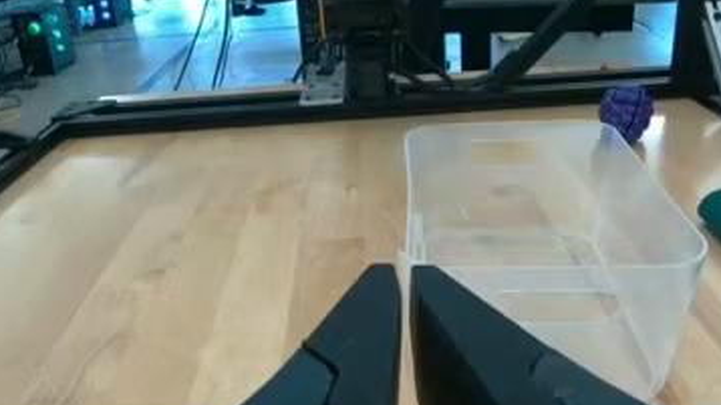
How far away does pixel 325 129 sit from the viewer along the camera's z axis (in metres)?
0.70

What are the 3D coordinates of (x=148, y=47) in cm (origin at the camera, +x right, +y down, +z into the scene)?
(-152.1, -111.2, 460.1)

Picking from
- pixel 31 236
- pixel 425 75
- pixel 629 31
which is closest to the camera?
pixel 31 236

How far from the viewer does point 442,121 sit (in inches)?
28.13

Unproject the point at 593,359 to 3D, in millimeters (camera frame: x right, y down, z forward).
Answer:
(111, 75, 316)

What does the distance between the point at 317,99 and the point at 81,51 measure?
4544mm

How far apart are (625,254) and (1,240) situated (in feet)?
1.52

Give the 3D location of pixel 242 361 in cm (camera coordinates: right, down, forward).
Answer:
(-6.5, 8.7, 36.1)

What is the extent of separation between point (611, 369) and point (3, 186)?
0.56 m

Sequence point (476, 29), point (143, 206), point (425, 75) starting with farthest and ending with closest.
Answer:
point (476, 29) → point (425, 75) → point (143, 206)

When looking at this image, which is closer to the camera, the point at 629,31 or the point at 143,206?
the point at 143,206

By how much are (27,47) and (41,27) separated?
0.17 metres

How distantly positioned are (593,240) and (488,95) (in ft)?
1.05

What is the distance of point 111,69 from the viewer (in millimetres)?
4072

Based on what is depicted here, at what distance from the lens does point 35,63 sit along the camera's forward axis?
4323 millimetres

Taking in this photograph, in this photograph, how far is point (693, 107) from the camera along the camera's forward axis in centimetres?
69.7

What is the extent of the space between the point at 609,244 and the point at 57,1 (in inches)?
188.95

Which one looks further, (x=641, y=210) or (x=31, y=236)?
(x=31, y=236)

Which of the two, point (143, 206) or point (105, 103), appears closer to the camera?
point (143, 206)

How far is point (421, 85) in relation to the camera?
2.500 feet

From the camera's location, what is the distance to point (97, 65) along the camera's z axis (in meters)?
4.23

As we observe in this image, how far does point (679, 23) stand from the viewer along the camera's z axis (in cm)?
70.9

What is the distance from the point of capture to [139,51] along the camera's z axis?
4.49m
